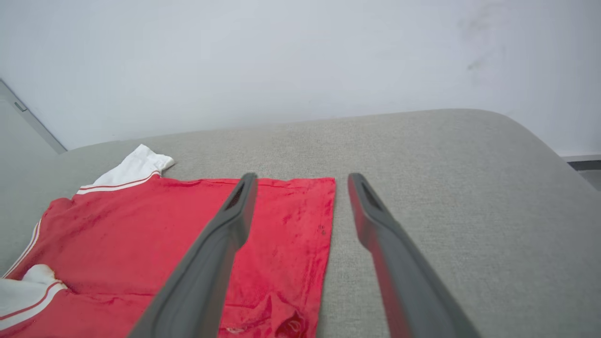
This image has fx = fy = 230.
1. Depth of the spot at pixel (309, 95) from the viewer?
Approximately 0.623 meters
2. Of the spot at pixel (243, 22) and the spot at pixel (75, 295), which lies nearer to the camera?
The spot at pixel (75, 295)
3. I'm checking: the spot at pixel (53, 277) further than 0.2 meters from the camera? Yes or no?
Yes
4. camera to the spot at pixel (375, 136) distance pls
Approximately 0.386 meters
